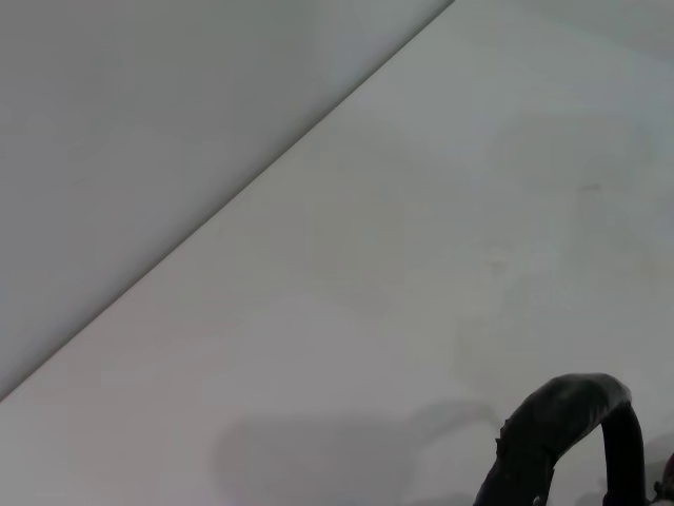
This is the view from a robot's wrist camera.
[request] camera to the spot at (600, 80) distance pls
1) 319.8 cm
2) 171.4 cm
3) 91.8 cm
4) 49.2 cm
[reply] 4)
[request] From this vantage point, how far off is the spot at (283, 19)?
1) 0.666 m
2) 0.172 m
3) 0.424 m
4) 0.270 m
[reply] 3)
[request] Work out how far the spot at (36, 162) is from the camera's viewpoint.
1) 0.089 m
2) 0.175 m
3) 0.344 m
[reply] 3)
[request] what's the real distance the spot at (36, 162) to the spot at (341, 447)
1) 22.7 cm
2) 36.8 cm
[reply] 1)
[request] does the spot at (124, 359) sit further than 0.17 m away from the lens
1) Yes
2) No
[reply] 1)
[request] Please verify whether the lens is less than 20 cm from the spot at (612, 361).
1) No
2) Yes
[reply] 1)
